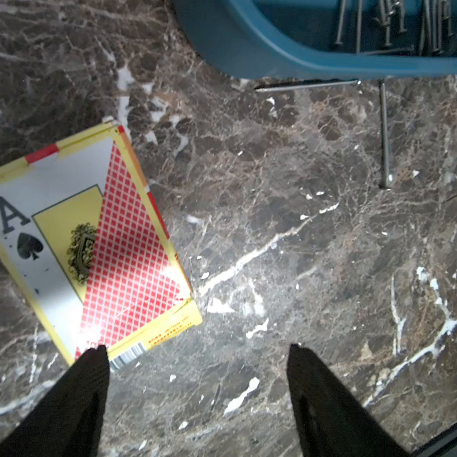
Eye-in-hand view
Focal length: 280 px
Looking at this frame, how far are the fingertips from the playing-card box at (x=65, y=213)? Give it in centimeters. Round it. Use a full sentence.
Distance from the claw tips to the playing-card box at (x=65, y=213) is estimated at 8 cm.
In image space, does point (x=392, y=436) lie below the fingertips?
Yes.
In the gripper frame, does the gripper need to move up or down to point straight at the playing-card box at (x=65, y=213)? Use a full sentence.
To aim directly at the playing-card box at (x=65, y=213), the end effector must shift, in its own frame, up.
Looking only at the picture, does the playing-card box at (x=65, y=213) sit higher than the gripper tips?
Yes.
